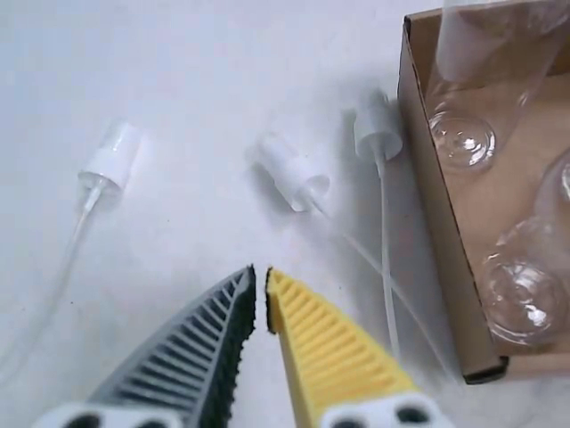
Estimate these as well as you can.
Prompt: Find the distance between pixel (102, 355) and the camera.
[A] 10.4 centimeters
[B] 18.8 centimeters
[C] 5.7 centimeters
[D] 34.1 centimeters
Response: B

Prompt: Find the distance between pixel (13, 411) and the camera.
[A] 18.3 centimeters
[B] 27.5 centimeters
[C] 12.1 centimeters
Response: A

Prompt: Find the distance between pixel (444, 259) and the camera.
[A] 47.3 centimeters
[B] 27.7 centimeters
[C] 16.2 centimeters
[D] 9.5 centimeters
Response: C

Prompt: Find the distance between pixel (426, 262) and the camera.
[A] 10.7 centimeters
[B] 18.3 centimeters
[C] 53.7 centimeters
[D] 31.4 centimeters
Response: B

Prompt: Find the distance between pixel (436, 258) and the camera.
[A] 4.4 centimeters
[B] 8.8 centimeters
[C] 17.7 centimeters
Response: C

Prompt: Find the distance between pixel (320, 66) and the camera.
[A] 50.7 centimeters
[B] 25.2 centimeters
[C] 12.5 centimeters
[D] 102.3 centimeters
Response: B

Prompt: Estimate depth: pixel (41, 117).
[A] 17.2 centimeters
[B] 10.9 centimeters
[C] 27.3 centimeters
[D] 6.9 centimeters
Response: C

